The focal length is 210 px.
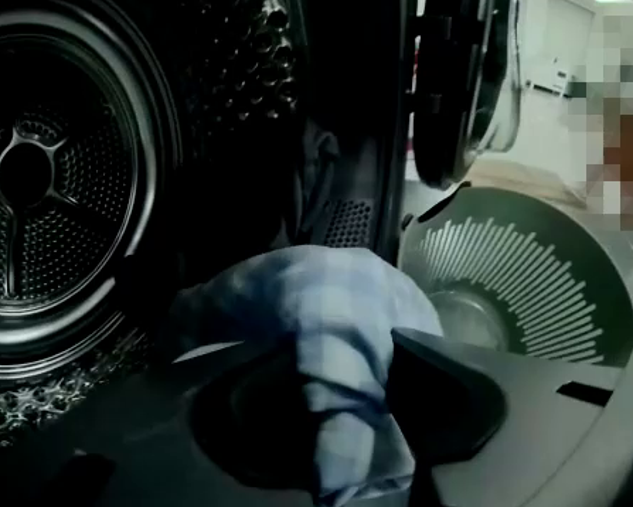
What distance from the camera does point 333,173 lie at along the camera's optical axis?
0.634 feet

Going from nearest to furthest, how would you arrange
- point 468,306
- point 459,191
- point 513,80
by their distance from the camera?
point 513,80
point 459,191
point 468,306

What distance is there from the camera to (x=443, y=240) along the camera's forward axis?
333mm

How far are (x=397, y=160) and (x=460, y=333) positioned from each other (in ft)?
1.418

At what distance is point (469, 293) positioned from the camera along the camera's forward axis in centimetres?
43.2

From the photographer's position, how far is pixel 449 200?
275 millimetres

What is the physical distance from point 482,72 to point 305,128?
0.636 feet

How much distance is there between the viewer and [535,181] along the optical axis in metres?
0.765

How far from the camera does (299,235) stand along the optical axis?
0.650 ft

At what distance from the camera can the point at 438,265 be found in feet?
1.286

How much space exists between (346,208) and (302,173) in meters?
0.061

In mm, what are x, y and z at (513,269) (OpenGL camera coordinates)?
(377, -44, -317)

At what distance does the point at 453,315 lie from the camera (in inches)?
17.04

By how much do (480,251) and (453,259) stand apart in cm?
5.6

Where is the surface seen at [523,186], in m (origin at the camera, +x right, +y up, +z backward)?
(1.014, 0.305, -0.737)

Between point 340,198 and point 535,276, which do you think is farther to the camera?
point 535,276

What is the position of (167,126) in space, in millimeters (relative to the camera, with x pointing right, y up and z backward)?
(-302, 238, -339)

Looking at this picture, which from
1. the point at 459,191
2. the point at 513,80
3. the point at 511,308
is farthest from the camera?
the point at 511,308

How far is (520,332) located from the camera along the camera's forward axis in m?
0.330

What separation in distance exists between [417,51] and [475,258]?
1.259ft

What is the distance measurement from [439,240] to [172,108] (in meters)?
0.575

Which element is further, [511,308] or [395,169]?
[511,308]
